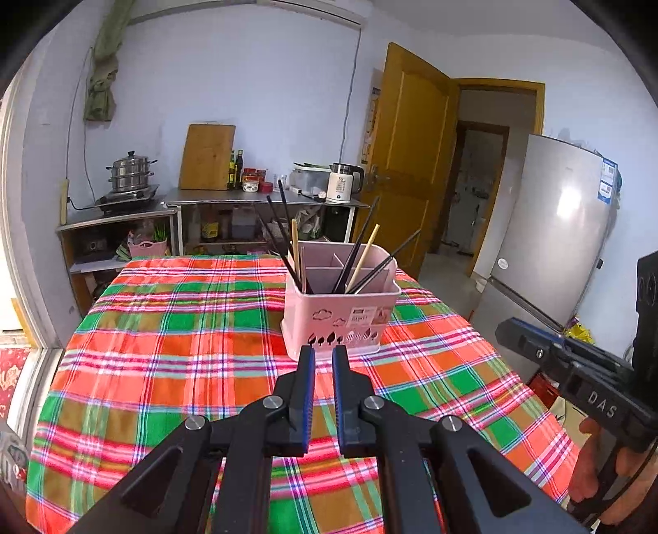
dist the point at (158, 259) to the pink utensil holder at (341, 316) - 0.50 metres
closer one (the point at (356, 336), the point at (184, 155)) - the point at (356, 336)
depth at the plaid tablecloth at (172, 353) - 0.30 metres
